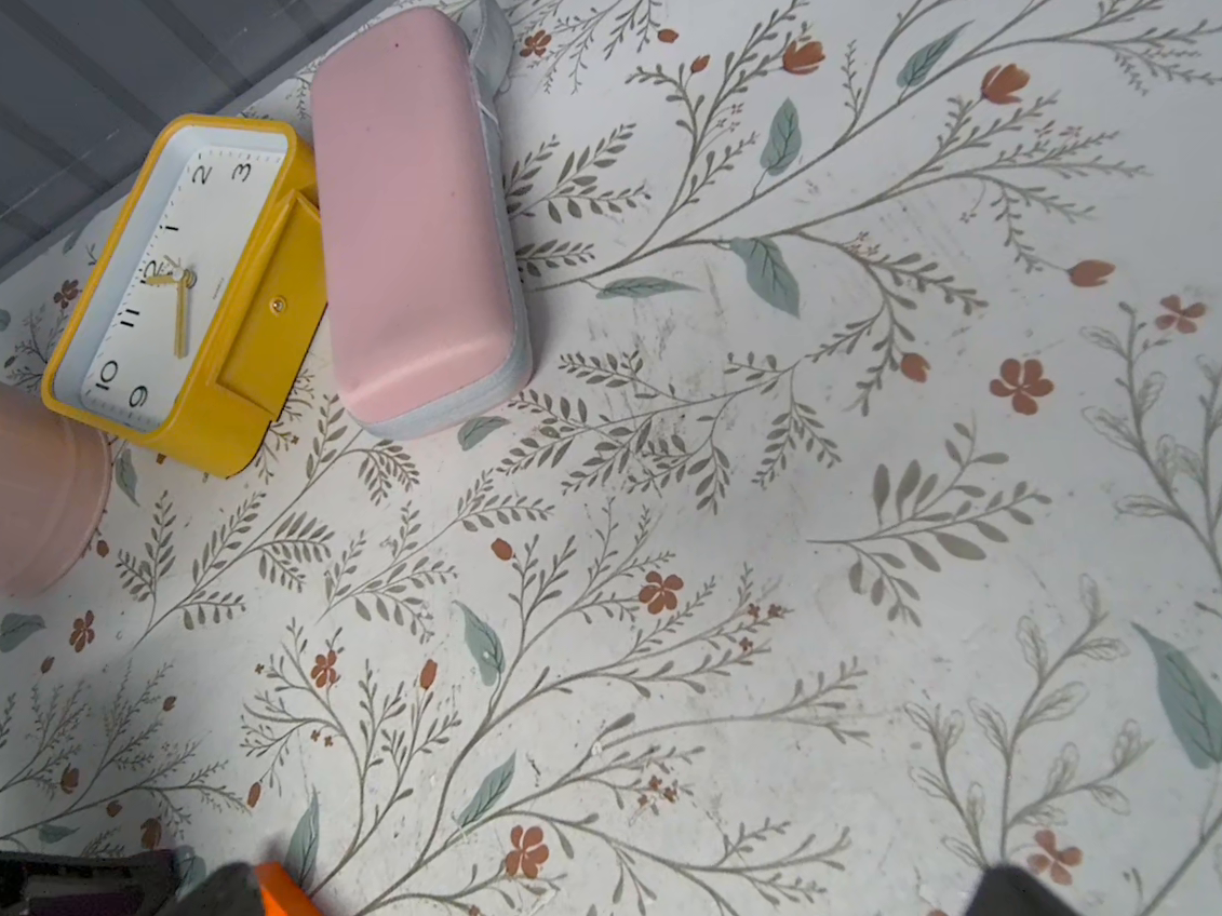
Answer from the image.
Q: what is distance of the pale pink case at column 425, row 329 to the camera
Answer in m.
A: 0.258 m
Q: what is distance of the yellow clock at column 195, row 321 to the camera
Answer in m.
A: 0.322 m
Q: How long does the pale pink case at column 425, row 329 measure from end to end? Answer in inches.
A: 6.7 in
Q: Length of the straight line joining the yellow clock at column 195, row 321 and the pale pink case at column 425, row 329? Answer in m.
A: 0.136 m
